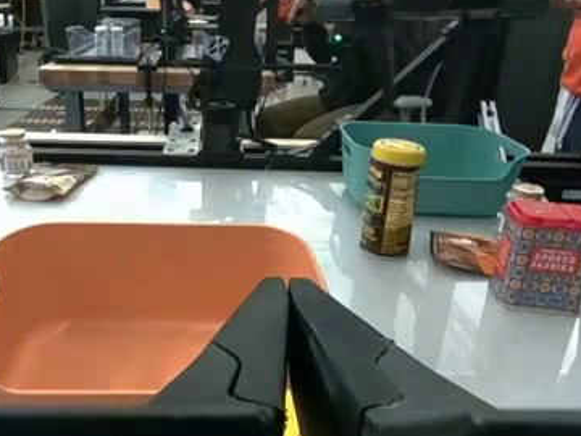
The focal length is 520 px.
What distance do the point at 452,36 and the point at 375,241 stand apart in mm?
364

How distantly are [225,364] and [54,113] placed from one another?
477.8cm

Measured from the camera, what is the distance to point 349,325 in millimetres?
82

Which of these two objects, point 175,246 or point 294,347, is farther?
point 175,246

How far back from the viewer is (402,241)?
0.53m

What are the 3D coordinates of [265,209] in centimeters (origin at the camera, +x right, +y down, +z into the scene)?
(-3.1, -1.1, 62.4)

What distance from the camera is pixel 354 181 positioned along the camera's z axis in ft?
2.08

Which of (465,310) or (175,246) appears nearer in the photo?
(175,246)

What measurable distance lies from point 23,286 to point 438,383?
0.34m

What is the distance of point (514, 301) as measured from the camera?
0.46 meters

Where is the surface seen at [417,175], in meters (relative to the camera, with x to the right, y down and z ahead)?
(0.118, -0.040, 0.504)

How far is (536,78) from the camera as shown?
2.92 meters

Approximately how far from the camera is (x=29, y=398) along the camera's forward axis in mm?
234

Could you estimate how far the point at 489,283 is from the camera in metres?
0.49

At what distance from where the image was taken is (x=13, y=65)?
192.21 inches

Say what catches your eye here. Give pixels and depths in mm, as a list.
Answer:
- orange bin [110,306]: 370 mm

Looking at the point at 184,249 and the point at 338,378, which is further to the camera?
the point at 184,249

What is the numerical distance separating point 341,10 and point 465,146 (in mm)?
328
